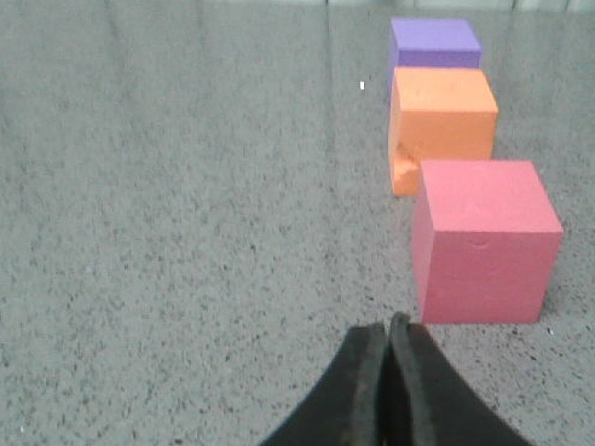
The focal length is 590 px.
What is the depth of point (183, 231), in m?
0.344
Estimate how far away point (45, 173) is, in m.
0.384
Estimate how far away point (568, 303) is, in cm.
31.3
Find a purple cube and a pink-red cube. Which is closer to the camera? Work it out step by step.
Purple cube: at (421, 41), depth ≈ 43.5 cm
Pink-red cube: at (487, 229), depth ≈ 26.3 cm
Compare the depths: 26.3 < 43.5
Answer: pink-red cube
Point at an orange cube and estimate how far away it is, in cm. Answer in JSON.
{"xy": [442, 108], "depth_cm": 34.9}
